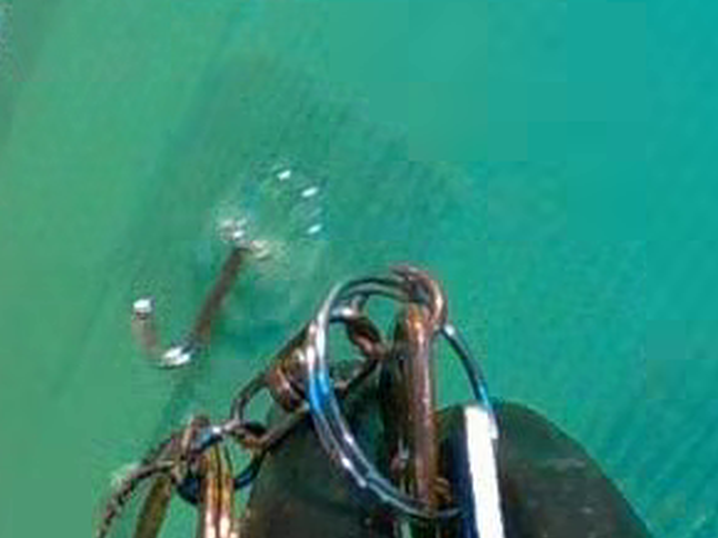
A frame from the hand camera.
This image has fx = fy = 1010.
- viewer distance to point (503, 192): 6.0 inches
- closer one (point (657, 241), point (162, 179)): point (657, 241)
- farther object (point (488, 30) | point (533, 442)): point (488, 30)
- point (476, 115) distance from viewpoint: 6.1 inches
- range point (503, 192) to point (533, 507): 3.2 inches
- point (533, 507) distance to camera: 3.0 inches
